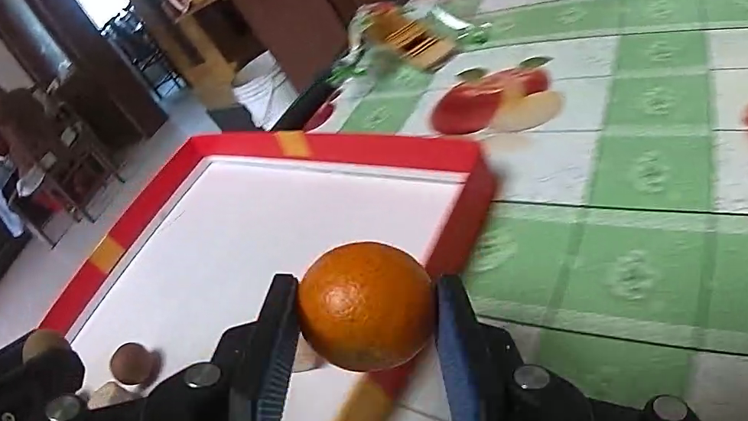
Prompt: will need to grip the orange, how wide is it
[cm]
Response: 3.2 centimetres

